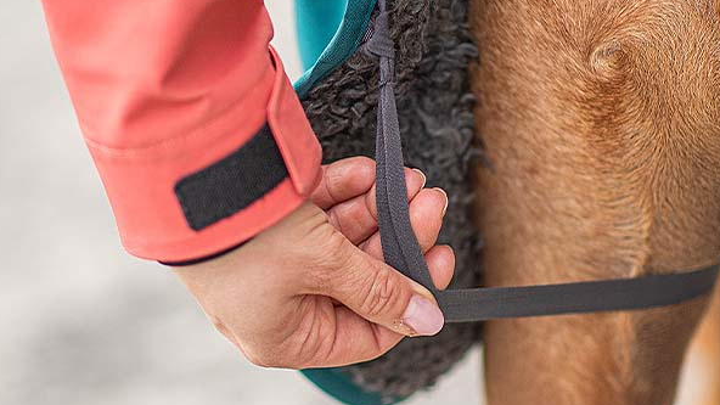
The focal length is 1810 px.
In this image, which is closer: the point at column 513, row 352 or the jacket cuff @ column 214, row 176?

jacket cuff @ column 214, row 176

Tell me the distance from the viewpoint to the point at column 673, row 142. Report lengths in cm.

103.8

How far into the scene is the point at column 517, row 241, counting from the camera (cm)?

116.5

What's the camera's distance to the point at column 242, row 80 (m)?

0.907

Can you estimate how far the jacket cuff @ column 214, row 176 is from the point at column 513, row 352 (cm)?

38.4

